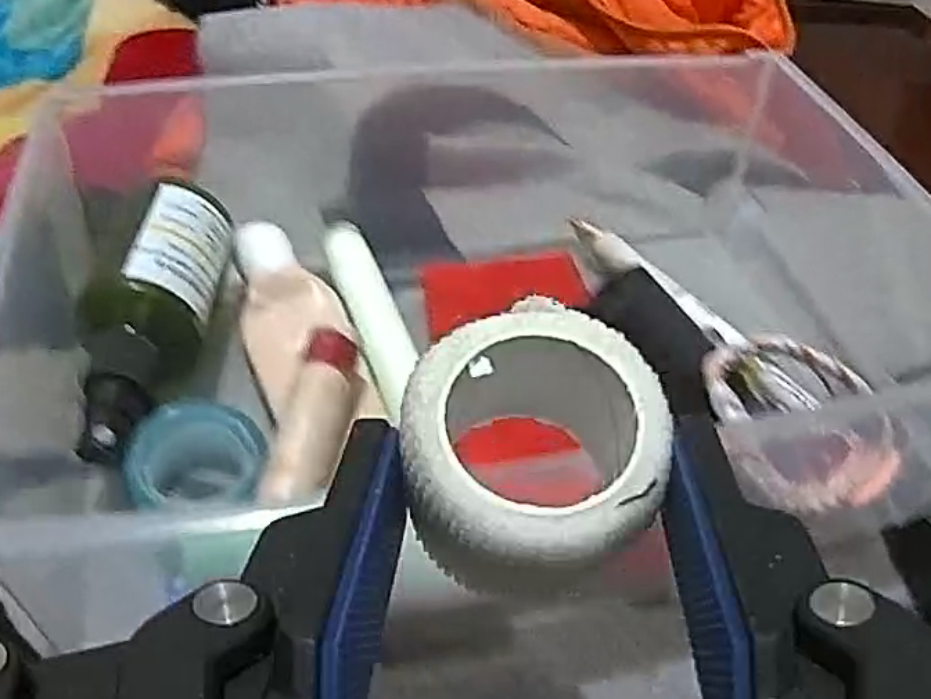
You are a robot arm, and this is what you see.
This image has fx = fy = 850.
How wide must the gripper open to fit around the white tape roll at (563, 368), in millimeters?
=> I'd put it at 36 mm.
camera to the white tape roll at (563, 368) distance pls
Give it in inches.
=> 4.8 in from the camera.
